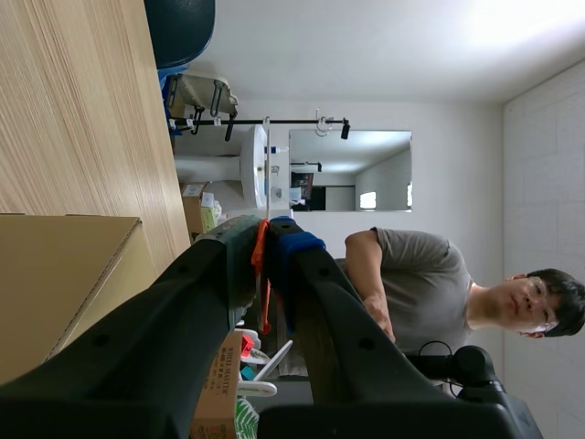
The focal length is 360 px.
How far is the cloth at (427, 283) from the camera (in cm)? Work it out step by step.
Real size ≈ 33.6 cm
Endpoints: (417, 231), (439, 340)
Size in pixels = √((439 − 417)² + (340 − 231)²) = 111 px
Distance = focal length × real size ÷ size in pixels = 360 × 33.6 ÷ 111 = 109.0 cm
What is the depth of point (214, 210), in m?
2.165
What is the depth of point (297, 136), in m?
2.708
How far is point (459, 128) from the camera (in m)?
2.562
